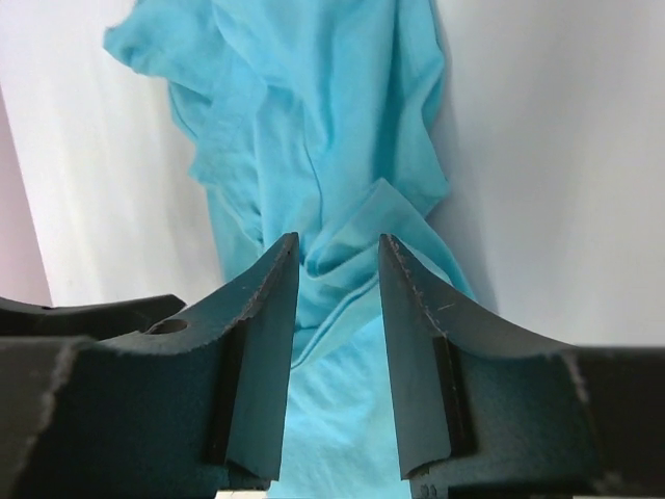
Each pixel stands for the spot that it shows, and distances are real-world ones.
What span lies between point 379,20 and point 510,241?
0.123m

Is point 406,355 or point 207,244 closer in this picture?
point 406,355

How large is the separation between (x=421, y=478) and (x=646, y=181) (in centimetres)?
15.2

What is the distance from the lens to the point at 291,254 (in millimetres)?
134

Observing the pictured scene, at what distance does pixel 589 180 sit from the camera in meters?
0.175

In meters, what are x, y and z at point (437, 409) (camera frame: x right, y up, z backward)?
(0.017, -0.029, -0.067)

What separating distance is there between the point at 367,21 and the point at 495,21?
2.40 inches

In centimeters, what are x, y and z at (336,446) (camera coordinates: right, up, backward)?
(0.0, -13.2, -25.3)

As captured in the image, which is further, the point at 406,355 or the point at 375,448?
the point at 375,448

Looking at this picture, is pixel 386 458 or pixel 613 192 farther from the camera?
pixel 386 458

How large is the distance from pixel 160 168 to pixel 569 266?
33.6cm

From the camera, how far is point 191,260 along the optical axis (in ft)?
1.153

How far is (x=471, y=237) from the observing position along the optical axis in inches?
8.05

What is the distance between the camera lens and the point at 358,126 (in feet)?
0.712

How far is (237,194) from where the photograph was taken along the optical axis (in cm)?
29.3

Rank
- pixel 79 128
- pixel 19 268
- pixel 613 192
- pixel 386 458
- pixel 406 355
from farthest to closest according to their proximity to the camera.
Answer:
pixel 19 268 → pixel 79 128 → pixel 386 458 → pixel 613 192 → pixel 406 355

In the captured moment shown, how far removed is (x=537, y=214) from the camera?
0.616 ft

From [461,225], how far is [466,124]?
51mm

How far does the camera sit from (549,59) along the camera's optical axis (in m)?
0.182

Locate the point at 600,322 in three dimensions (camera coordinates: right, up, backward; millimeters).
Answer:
(114, -37, -174)

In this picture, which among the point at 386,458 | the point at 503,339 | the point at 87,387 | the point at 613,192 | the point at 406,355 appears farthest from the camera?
the point at 386,458

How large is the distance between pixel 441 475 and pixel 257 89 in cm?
24.5

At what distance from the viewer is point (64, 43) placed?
469mm
